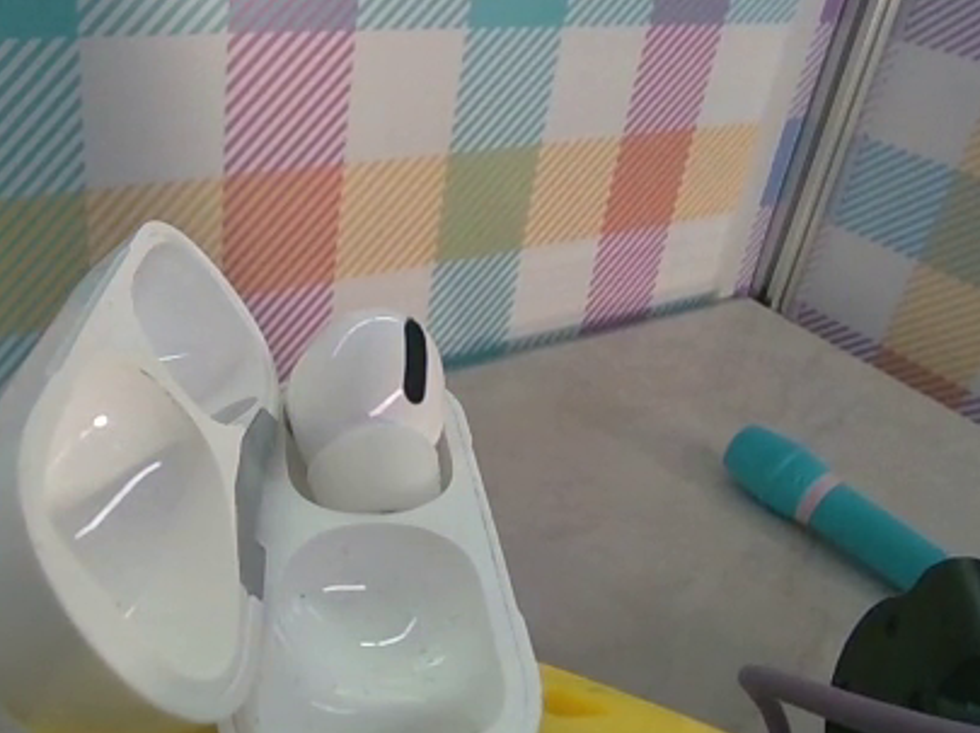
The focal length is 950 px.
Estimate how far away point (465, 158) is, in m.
0.697
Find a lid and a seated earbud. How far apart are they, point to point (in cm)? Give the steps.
Lid: pixel (98, 608), depth ≈ 5.4 cm
Seated earbud: pixel (366, 385), depth ≈ 8.5 cm
Offset across the image ≈ 1.9 cm
Depth offset = 8.5 - 5.4 = 3.1 cm
Distance = √(offset across the image² + depth offset²) = √(1.9² + 3.1²) = 3.6 cm
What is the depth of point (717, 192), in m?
0.877
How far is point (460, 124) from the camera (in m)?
0.679
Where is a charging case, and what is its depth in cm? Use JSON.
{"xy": [146, 579], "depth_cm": 6.1}
